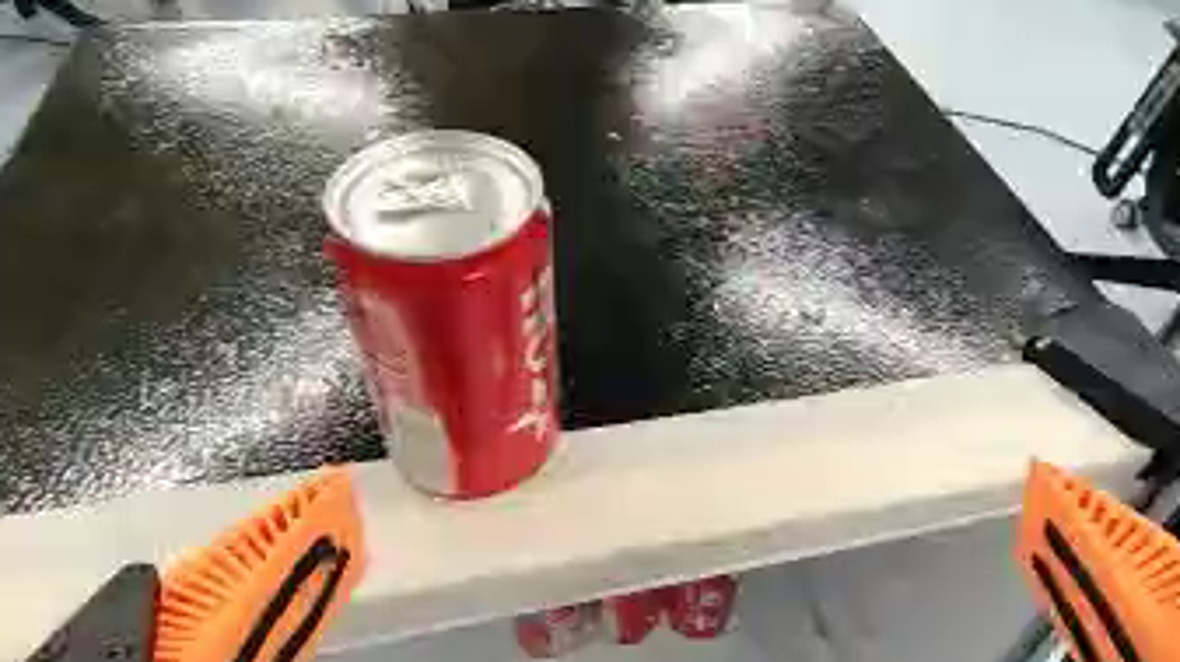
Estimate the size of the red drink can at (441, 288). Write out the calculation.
Physical span ≈ 10.9 cm
Opposite edges: (429, 130), (457, 494)
Span in pixels = √((457 − 429)² + (494 − 130)²) = 365 px
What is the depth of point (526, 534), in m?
0.26
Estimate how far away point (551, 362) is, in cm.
25.3
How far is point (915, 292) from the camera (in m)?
0.36
